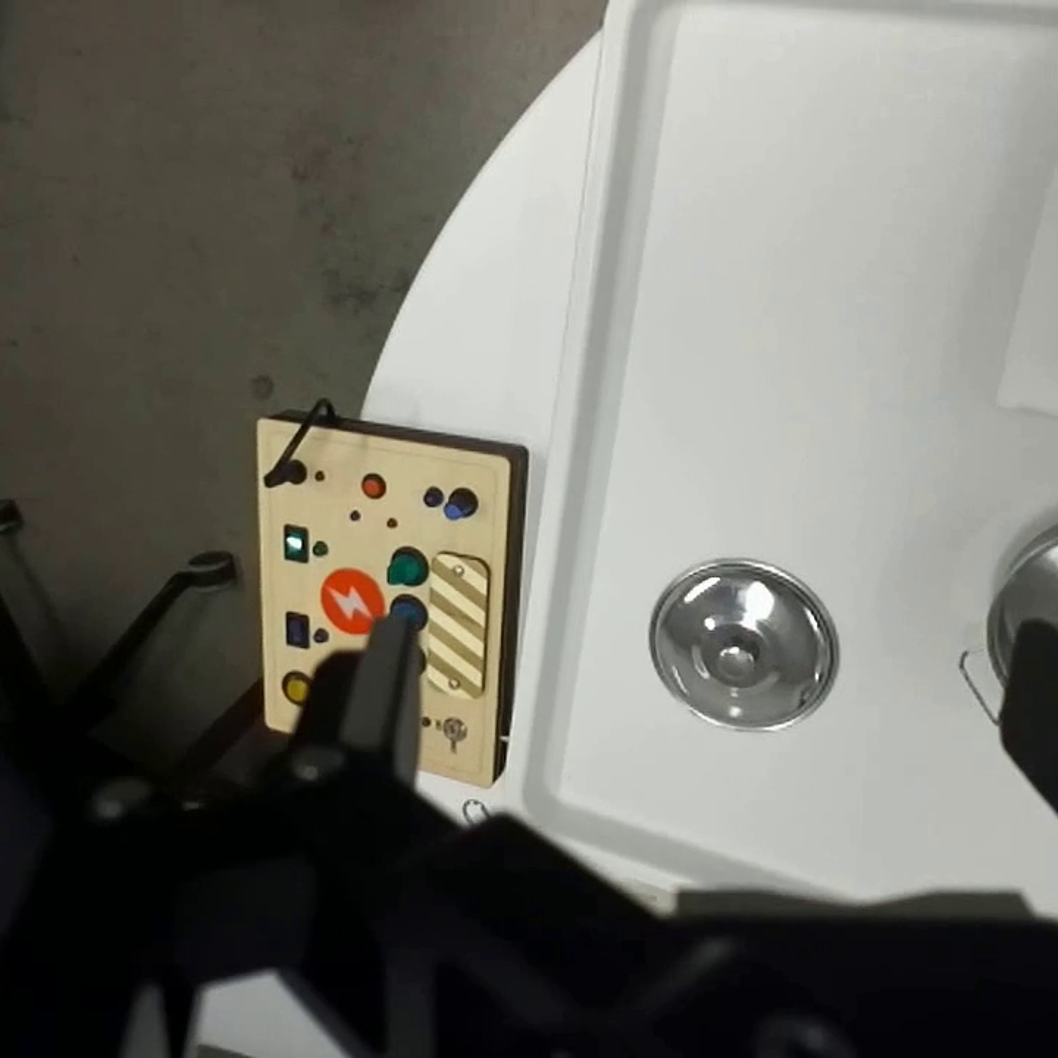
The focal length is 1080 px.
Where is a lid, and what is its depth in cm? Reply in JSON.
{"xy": [742, 637], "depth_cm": 55.2}
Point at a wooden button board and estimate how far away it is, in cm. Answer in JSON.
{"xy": [390, 519], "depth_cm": 58.7}
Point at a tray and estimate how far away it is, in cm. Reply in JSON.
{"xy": [828, 137], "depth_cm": 46.7}
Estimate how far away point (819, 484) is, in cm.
51.4
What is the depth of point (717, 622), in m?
0.555
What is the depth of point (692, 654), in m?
0.567
